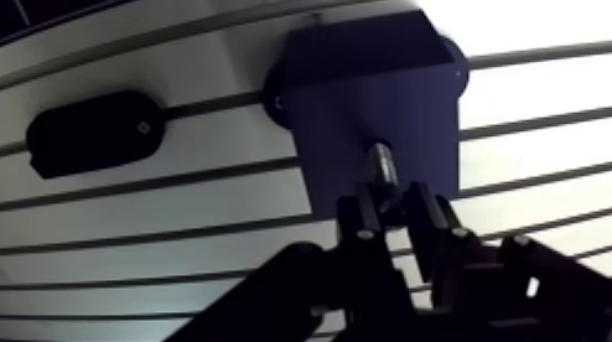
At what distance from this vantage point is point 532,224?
339 millimetres

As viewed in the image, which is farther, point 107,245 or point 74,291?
point 74,291

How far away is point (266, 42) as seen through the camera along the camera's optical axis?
0.834ft

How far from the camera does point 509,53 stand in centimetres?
25.9

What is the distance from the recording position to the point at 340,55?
21.1cm

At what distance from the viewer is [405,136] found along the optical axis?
208mm

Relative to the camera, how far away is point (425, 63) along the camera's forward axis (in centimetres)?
19.1

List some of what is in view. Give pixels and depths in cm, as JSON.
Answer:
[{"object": "dark blue block", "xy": [367, 66], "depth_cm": 19.8}]

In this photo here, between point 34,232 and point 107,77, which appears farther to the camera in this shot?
point 34,232

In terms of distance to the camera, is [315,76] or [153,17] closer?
[315,76]

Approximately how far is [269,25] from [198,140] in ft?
0.291

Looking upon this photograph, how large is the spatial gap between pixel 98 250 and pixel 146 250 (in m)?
0.044

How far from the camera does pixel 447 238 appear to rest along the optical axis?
13.5 centimetres

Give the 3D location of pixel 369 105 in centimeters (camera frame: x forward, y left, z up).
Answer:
(19.9, -2.7, 2.7)

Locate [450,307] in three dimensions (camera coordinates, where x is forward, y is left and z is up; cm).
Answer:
(11.9, -3.8, -3.7)

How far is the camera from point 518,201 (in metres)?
0.325

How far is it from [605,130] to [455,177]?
157 mm

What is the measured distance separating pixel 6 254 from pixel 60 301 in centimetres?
7.2
